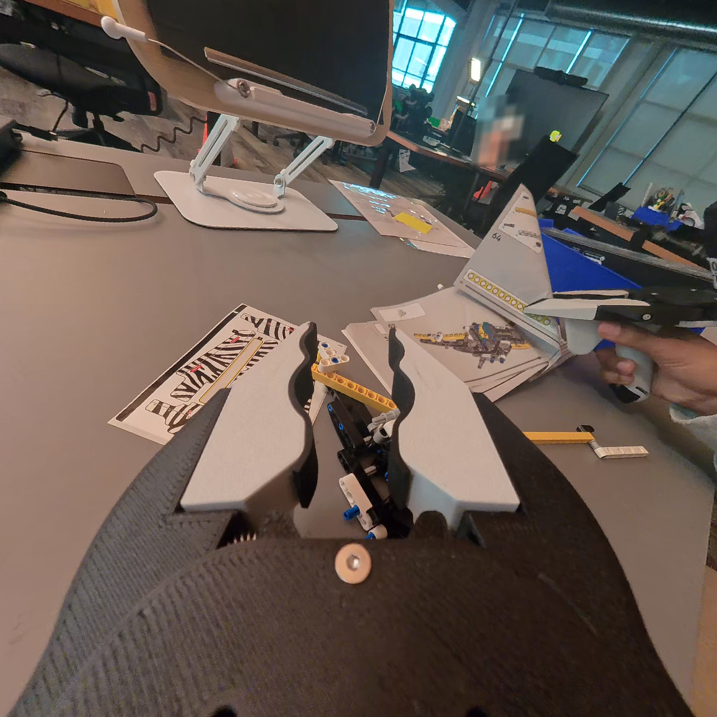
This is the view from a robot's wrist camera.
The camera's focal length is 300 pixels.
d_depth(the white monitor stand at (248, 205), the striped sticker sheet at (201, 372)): 8.2 in
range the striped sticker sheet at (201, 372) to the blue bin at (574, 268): 19.7 in
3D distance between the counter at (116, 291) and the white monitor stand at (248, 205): 9.6 in
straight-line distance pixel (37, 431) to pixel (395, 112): 109.7 in
